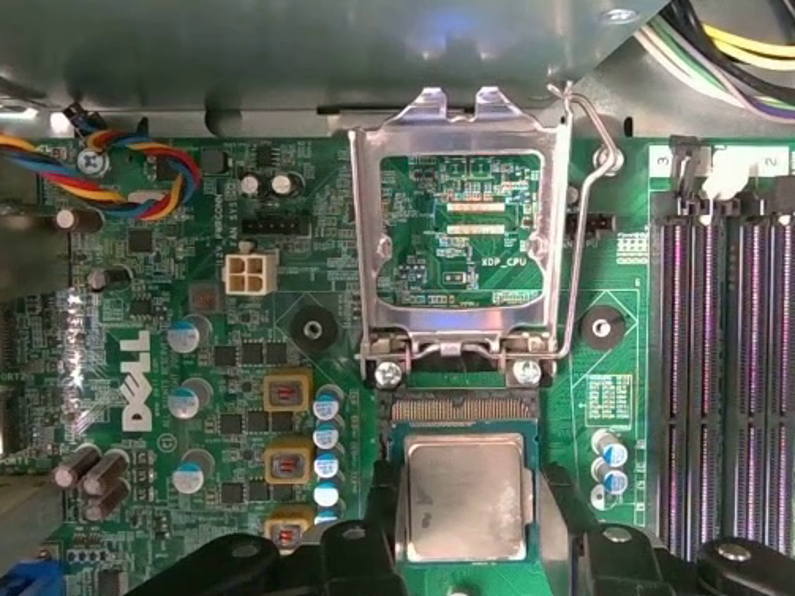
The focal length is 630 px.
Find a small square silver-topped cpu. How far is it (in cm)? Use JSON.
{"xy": [468, 481], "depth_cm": 15.6}
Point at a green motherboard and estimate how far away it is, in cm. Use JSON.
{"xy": [457, 215], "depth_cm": 16.1}
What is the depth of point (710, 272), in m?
0.159
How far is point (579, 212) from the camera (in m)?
0.146
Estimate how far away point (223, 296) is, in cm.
15.9
